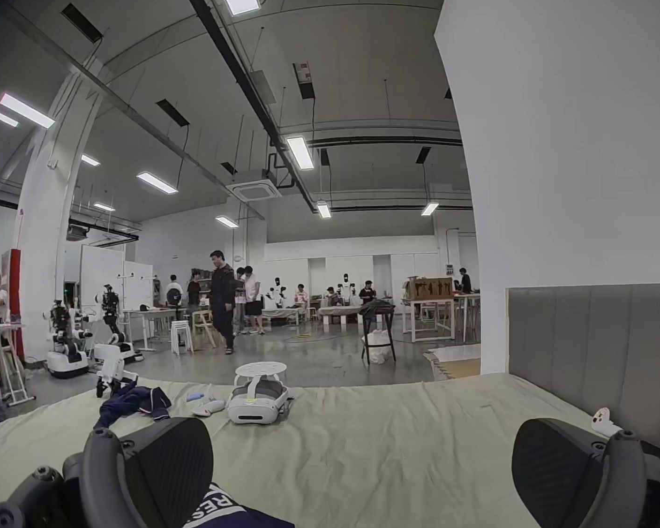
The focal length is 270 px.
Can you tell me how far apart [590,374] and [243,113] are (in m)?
7.147

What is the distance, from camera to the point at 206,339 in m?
4.785

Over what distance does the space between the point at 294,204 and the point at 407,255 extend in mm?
3804

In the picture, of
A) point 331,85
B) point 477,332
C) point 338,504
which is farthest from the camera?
point 331,85

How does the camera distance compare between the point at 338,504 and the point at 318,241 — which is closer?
the point at 338,504

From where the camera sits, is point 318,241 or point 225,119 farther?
point 318,241

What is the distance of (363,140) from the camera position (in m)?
4.891

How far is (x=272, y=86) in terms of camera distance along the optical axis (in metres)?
5.067

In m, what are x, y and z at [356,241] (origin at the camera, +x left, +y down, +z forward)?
(-0.758, -0.667, 7.714)

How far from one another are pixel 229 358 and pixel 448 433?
3.669m

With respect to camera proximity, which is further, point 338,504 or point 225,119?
point 225,119

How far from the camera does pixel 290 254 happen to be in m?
7.806

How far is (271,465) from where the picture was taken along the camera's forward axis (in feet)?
1.568

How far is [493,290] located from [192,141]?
7.696 meters

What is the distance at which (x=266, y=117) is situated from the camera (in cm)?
388.6

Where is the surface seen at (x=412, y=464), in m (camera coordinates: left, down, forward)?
(-0.169, 0.432, 0.445)

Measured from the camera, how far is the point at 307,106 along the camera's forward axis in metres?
5.676

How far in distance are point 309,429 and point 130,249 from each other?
1047.6 cm

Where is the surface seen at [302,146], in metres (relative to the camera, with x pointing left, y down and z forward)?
(0.527, -2.087, 4.462)

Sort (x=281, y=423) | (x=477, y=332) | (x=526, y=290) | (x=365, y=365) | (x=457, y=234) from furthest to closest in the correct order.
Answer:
(x=457, y=234) → (x=477, y=332) → (x=365, y=365) → (x=526, y=290) → (x=281, y=423)

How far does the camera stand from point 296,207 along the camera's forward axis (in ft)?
27.019

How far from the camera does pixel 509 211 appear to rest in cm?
108.2

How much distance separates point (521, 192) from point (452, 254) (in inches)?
266.72
